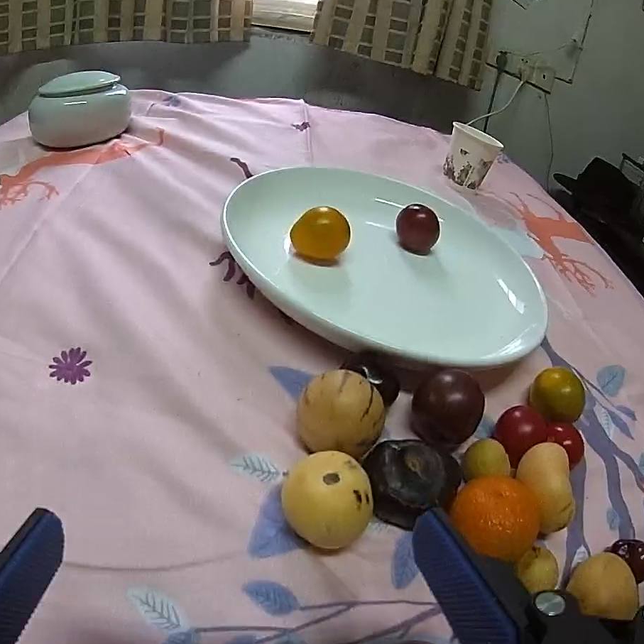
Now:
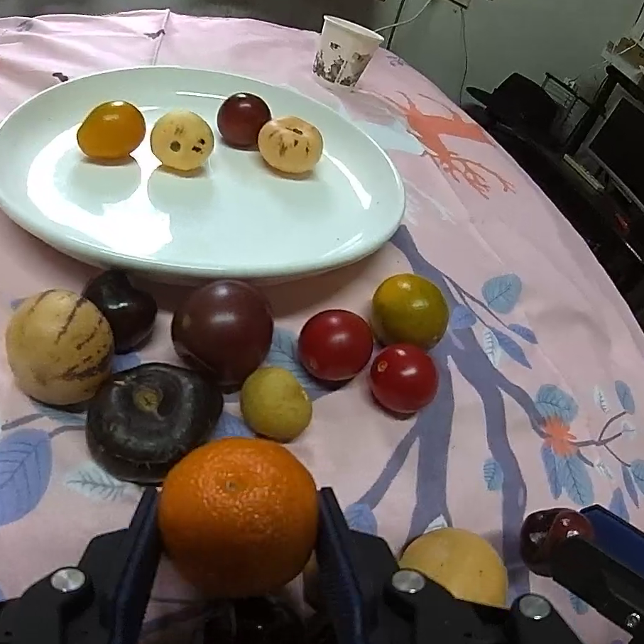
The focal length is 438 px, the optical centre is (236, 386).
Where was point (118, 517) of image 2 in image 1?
[388, 541]
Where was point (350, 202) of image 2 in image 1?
[508, 308]
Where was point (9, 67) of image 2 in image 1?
[177, 143]
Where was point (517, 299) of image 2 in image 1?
[621, 385]
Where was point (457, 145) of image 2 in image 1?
[566, 246]
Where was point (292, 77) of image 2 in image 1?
[429, 180]
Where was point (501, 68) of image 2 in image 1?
[583, 153]
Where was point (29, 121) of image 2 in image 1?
[244, 207]
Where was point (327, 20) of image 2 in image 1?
[456, 127]
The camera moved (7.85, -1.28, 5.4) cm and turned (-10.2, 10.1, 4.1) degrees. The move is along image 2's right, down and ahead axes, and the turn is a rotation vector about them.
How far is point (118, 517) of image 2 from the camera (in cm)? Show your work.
Same point in image 1: (388, 541)
Lens distortion: too large to triangulate
Depth by eye ~ 14.1 cm
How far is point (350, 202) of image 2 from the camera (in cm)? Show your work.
Same point in image 1: (508, 308)
Lens distortion: too large to triangulate
Depth by eye ~ 25.6 cm
